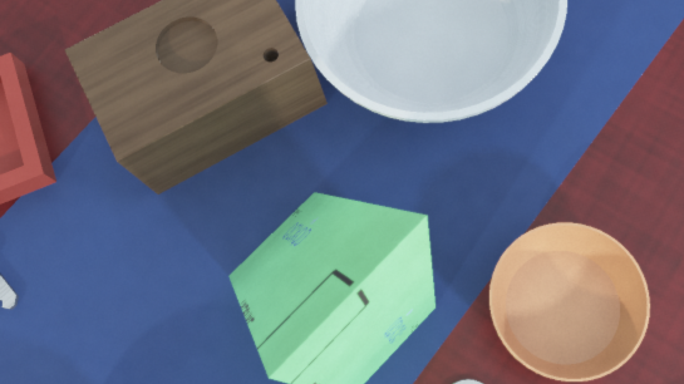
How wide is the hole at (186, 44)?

3cm

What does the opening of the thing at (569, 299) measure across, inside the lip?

6cm

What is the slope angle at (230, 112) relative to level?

90°

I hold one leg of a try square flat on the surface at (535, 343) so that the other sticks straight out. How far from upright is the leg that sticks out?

0°

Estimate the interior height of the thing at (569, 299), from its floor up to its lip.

2cm

